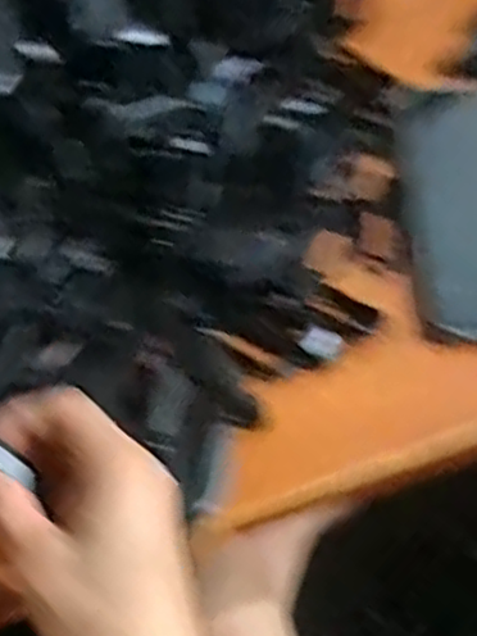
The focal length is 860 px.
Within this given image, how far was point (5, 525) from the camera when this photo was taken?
0.276 m

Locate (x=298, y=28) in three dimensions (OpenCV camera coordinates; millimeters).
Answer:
(31, -157, 520)

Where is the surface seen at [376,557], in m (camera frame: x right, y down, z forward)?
(0.120, 0.208, 0.746)

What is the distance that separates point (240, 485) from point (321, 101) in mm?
227

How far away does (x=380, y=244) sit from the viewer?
469mm

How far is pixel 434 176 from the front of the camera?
49.2 centimetres

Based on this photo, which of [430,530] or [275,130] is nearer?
[275,130]

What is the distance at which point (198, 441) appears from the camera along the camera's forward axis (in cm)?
38.3

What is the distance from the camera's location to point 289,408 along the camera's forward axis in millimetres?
407

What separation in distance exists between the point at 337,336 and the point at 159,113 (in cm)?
13.6

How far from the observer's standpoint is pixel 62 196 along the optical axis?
15.73 inches

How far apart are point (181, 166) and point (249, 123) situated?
0.161 feet

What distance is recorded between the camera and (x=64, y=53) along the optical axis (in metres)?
0.407

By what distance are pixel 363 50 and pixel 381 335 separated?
0.627 feet

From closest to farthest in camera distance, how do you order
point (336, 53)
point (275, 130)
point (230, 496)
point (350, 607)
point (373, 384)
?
point (230, 496) → point (373, 384) → point (275, 130) → point (336, 53) → point (350, 607)

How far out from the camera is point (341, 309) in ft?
1.456

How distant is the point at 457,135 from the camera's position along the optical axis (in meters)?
0.512

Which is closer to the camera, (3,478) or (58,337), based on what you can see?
(3,478)

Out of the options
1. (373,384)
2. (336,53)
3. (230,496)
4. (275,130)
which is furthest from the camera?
(336,53)

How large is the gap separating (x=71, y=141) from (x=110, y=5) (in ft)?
0.229

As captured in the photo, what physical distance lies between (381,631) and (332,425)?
0.396m

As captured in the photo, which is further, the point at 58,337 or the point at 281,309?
the point at 281,309

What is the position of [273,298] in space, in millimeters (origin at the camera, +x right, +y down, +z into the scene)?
(17, -9, 435)
